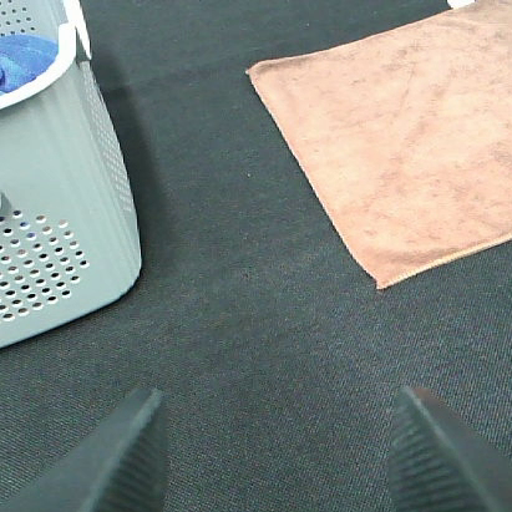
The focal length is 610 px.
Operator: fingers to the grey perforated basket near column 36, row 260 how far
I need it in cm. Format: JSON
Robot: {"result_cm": 31.5}
